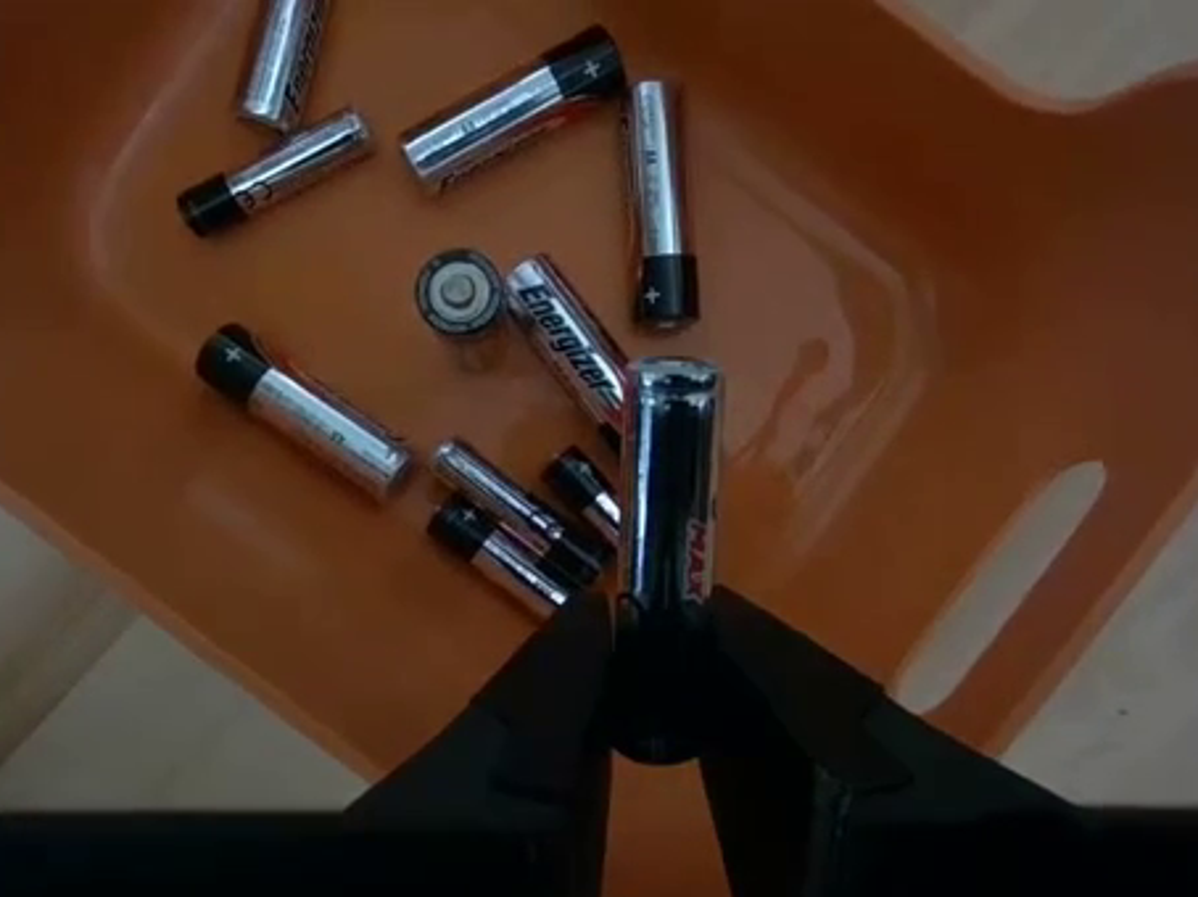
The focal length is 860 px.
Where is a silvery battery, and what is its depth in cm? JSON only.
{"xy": [568, 339], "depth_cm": 17.5}
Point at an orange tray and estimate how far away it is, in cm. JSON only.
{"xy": [1014, 270], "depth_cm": 15.9}
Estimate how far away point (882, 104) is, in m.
0.155
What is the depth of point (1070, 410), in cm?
13.6
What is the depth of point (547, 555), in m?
0.181
